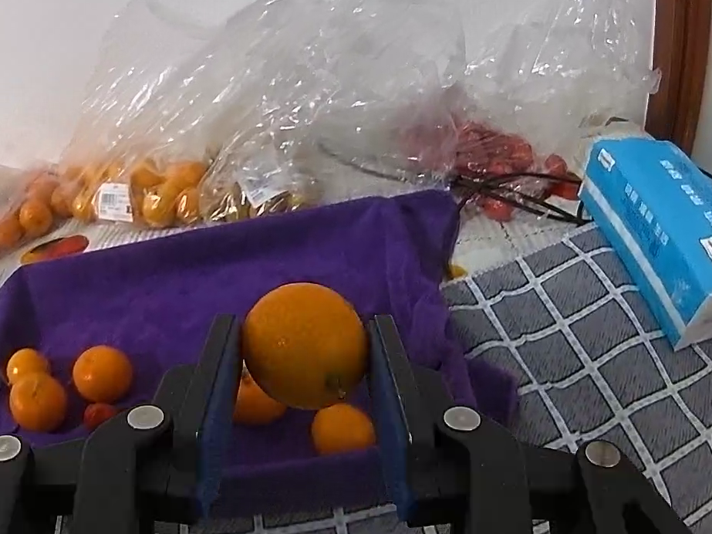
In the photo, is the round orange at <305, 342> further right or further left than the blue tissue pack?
left

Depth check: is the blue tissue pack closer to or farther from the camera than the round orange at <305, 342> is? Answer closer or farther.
farther

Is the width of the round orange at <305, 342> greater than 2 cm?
yes

